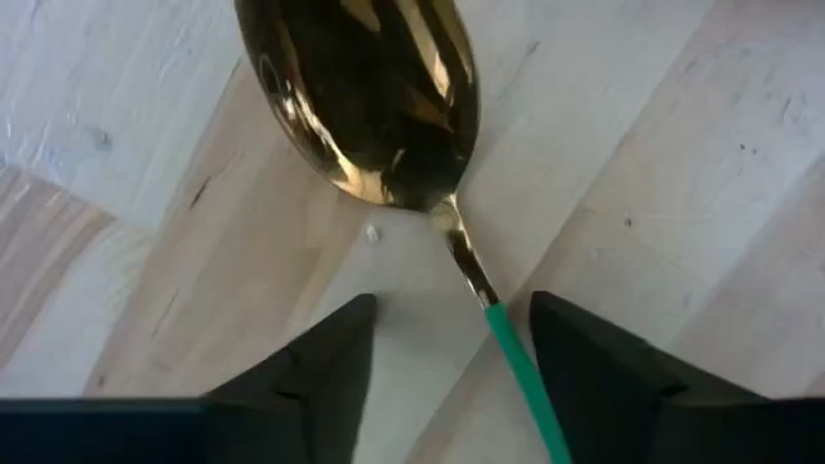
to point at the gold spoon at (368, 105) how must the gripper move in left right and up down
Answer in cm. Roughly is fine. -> 2 cm left, then 5 cm up
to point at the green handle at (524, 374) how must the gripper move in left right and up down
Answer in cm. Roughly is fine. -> 2 cm right, then 2 cm down
